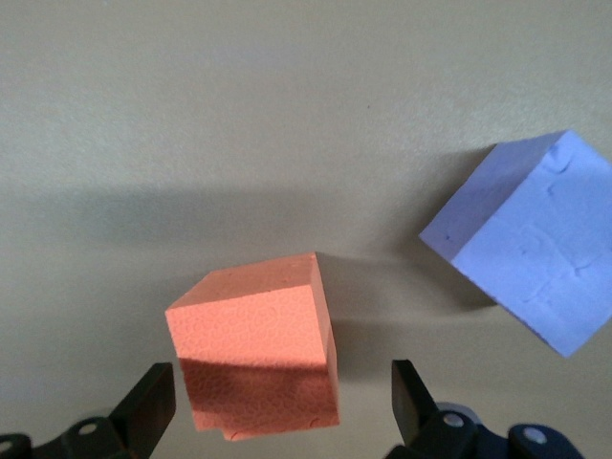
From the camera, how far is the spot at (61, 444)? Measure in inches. roughly 3.9 in
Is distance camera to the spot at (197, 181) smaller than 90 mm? no
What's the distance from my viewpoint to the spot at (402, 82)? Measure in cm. roughly 18.3 cm
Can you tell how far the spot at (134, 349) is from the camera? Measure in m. roughly 0.214 m
